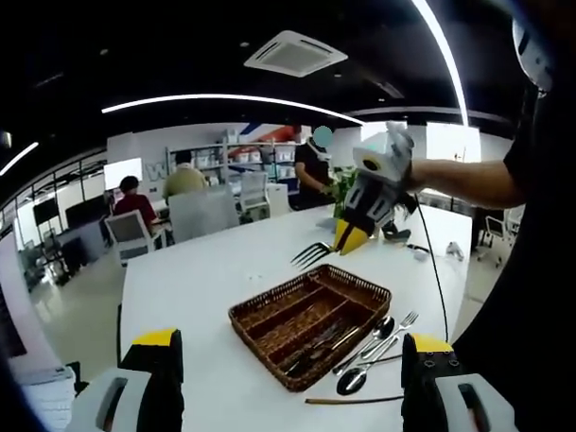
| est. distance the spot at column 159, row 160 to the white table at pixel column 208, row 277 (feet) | 17.8 |
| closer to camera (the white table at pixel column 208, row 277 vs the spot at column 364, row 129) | white table at pixel column 208, row 277 |
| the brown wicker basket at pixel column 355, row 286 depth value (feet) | 1.8 |
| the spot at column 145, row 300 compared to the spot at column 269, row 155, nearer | spot at column 145, row 300 |
